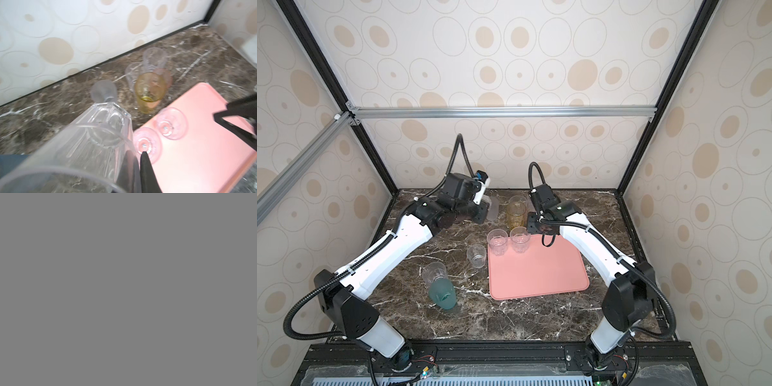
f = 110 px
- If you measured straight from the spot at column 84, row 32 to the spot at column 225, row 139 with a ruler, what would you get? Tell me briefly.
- They're about 591 mm apart.
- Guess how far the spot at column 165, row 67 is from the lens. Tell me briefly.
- I'd say 461 mm.
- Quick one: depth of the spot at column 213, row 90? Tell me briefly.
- Estimated at 392 mm.
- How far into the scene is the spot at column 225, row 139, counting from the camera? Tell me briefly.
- Roughly 331 mm from the viewpoint.
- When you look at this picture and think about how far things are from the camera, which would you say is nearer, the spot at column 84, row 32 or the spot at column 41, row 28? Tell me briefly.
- The spot at column 41, row 28 is nearer the lens.
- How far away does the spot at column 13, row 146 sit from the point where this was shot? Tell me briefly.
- It's roughly 390 mm from the lens.
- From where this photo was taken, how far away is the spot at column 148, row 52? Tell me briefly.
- 498 mm, roughly.
